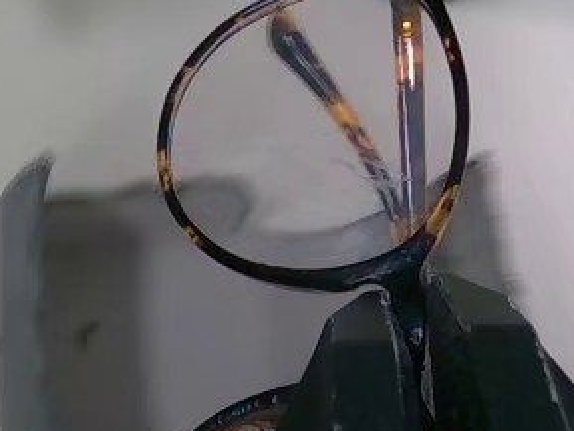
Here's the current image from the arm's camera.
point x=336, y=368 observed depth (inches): 2.9
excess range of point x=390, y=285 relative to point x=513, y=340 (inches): 1.1
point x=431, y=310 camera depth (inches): 3.4
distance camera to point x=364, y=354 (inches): 3.0
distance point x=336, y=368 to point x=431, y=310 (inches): 0.7
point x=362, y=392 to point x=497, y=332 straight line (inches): 0.6
